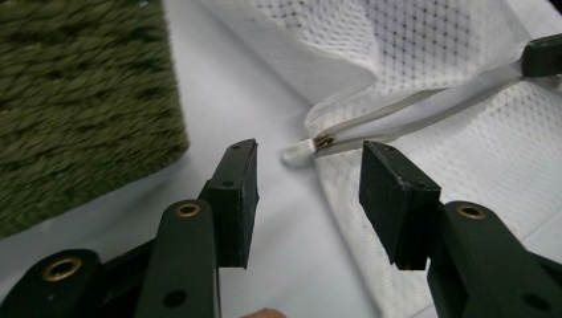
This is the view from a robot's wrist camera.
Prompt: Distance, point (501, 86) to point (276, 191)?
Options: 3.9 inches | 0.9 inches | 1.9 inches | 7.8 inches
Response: 7.8 inches

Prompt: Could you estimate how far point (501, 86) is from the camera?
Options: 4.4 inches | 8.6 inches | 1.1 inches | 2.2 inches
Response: 8.6 inches

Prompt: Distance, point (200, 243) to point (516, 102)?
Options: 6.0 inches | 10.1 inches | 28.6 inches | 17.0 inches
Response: 10.1 inches

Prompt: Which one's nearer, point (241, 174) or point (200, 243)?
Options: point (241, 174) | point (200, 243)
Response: point (200, 243)

